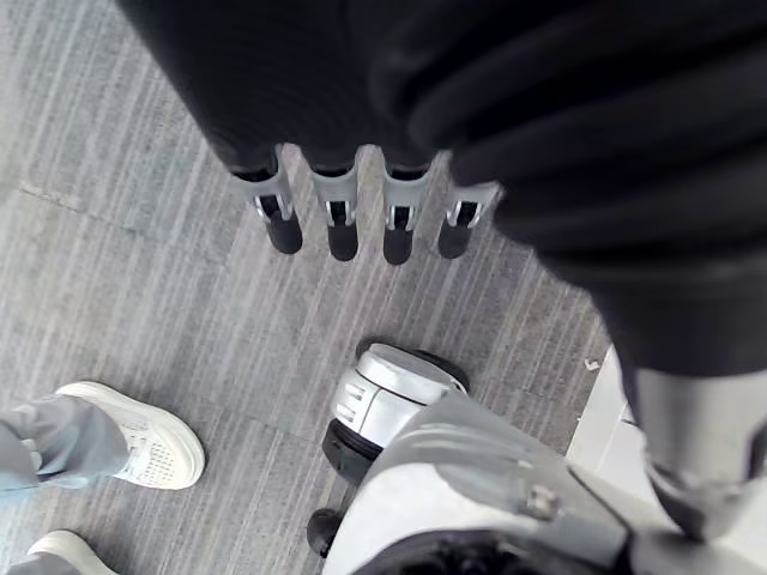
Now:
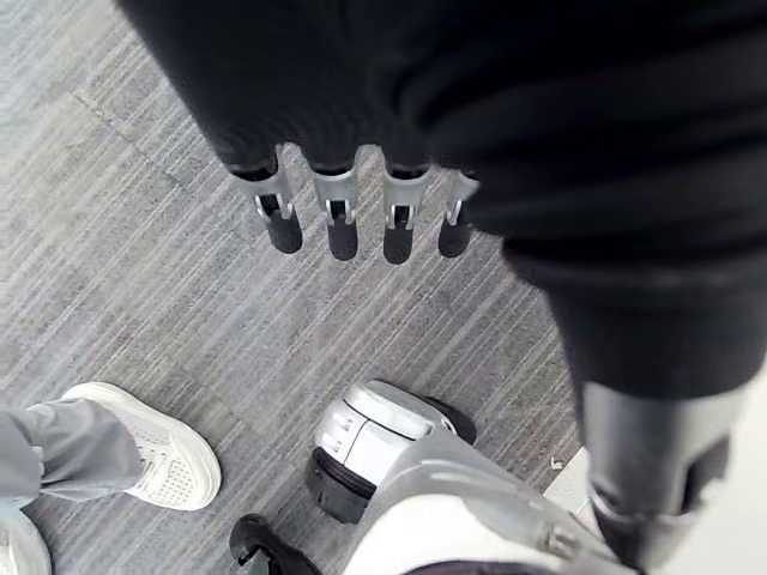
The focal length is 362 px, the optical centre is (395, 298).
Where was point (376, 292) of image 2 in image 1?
[357, 266]
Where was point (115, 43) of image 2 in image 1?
[35, 127]
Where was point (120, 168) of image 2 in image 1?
[84, 240]
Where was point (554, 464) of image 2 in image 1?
[588, 367]
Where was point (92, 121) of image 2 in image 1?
[44, 206]
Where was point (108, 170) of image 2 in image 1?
[75, 246]
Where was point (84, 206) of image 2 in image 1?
[68, 287]
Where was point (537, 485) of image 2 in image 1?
[578, 393]
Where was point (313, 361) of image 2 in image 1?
[322, 351]
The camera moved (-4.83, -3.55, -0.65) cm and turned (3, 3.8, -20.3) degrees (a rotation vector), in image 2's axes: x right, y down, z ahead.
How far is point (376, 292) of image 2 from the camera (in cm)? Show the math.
In image 1: (357, 266)
Lens distortion: small
With the camera's turn undone = (357, 266) rotated by (-3, -3.8, 20.3) degrees = (343, 269)
Shift in x = 343 - 376 = -33 px
Pixels from centre = 343 - 395 = -52 px
Depth = (focal length × move right - pixels from centre × move ahead) / shift = (362 × (-4.83) - (-52) × (-0.65)) / (-33) = (-1748.46 - 33.8) / (-33) = -1782.26 / (-33) = 54.0 cm
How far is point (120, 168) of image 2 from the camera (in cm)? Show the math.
In image 1: (84, 240)
Lens distortion: small
With the camera's turn undone = (84, 240) rotated by (-3, -3.8, 20.3) degrees = (84, 143)
Shift in x = 84 - 120 = -36 px
Pixels from centre = 84 - 395 = -311 px
Depth = (focal length × move right - pixels from centre × move ahead) / shift = (362 × (-4.83) - (-311) × (-0.65)) / (-36) = (-1748.46 - 202.15) / (-36) = -1950.61 / (-36) = 54.2 cm
